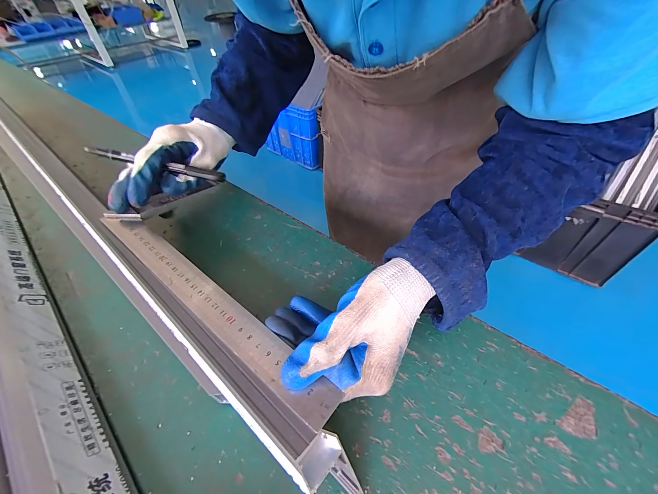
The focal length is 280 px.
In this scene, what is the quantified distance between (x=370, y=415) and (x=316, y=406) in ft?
0.196

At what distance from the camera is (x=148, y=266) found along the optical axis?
0.250 metres

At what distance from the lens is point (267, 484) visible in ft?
0.607

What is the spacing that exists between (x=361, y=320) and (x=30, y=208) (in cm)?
51.9

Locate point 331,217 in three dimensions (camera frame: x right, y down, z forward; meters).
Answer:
(0.005, -0.072, 0.666)

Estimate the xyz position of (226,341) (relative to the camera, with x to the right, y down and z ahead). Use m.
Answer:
(-0.075, 0.069, 0.203)

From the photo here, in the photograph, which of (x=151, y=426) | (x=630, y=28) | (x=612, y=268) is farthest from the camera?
(x=612, y=268)

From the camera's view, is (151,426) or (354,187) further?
(354,187)

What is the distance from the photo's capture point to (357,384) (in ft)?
0.580

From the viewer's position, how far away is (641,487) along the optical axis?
0.178 meters

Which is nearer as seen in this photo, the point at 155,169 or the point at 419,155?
the point at 155,169

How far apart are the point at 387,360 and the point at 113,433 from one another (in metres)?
0.206

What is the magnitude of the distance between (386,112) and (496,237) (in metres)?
0.274

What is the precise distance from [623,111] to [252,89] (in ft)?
1.269

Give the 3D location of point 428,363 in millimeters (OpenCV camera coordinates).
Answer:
(84, 99, 234)

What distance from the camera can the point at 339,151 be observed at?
1.787 ft

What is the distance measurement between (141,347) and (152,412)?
6.1 cm

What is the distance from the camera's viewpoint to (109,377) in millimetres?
233

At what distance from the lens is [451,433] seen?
0.201m

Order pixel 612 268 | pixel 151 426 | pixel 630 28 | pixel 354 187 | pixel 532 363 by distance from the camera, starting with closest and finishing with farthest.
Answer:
pixel 630 28, pixel 151 426, pixel 532 363, pixel 354 187, pixel 612 268

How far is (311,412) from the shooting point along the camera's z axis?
17.2 cm

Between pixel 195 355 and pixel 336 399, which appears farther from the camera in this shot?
pixel 195 355

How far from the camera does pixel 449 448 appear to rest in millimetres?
195
